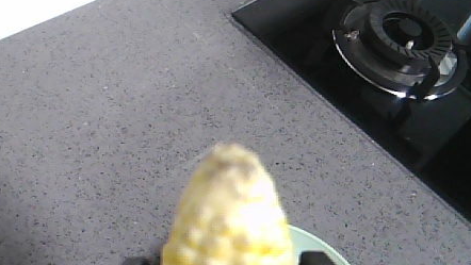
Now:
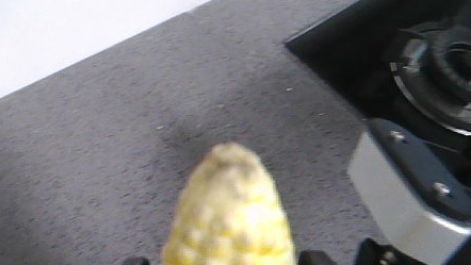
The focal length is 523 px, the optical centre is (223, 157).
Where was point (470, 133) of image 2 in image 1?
[404, 94]
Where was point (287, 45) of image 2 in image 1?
[233, 14]
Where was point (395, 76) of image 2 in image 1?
[336, 43]
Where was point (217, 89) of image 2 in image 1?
[164, 54]
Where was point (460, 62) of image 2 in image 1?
[396, 29]
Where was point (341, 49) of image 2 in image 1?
[285, 19]
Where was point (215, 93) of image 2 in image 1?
[162, 57]
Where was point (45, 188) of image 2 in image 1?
out of view
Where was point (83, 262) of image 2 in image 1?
[26, 207]
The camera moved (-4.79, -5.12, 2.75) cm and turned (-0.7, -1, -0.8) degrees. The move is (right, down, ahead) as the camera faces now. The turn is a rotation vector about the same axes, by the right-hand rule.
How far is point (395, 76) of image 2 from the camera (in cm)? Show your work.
Match in image 1: (336, 43)
Lens distortion: small
With the camera's turn undone = (336, 43) rotated by (0.7, 1, 0.8) degrees = (348, 37)
Shift in x = 348 - 395 = -47 px
Pixels from centre = 348 - 223 = 125 px
Depth = (focal length * move right - pixels from centre * move ahead) / shift = (523 * (-4.79) - 125 * 2.75) / (-47) = (-2505.17 - 343.75) / (-47) = -2848.92 / (-47) = 60.6 cm
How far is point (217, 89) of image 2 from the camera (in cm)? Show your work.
Match in image 1: (164, 54)
Lens distortion: small
With the camera's turn undone = (164, 54) rotated by (0.7, 1, 0.8) degrees = (175, 47)
Shift in x = 175 - 217 = -42 px
Pixels from centre = 175 - 223 = -48 px
Depth = (focal length * move right - pixels from centre * move ahead) / shift = (523 * (-4.79) - (-48) * 2.75) / (-42) = (-2505.17 - (-132)) / (-42) = -2373.17 / (-42) = 56.5 cm
